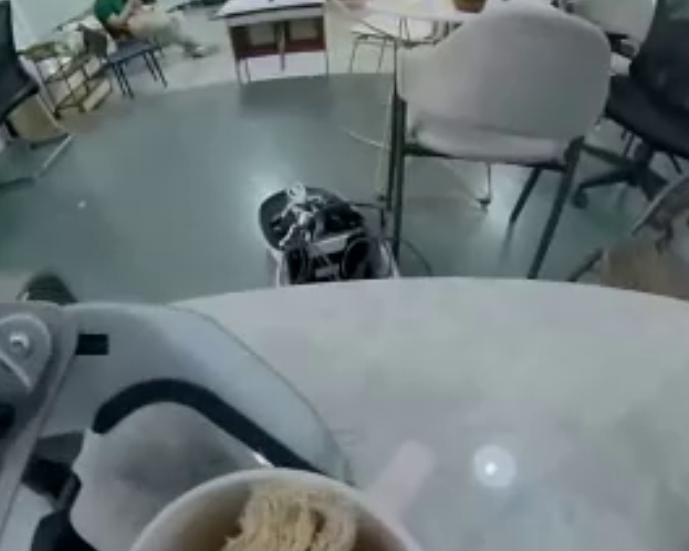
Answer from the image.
### I want to know how far point column 113, row 280 is from the camera. Give it in centimeters. Tell me briefly.
It's 129.1 cm away.

### I want to know how far point column 512, row 121 is from the camera. Give it in centimeters. Tell me briefly.
It's 82.6 cm away.

### I want to know how far point column 61, row 325 is from the camera. Give it in centimeters. Tell me briefly.
It's 8.7 cm away.

### I want to know how far point column 280, row 390 is from the camera. Give it in centimeters. Tell me briefly.
It's 11.6 cm away.

### I want to know how far point column 413, row 335 is from the camera. Give it in centimeters. Tell me briefly.
It's 23.0 cm away.

### I want to know how far point column 215, row 528 is from the camera. Give it in centimeters. Tell me briefly.
It's 9.2 cm away.

### Point column 108, row 494 — depth? Give it in centimeters. Tell me briefly.
Roughly 15.6 cm from the viewpoint.

### Distance from point column 280, row 390 to point column 61, row 325? Give it in centimeters. Tell me briefly.
They're about 6.6 cm apart.

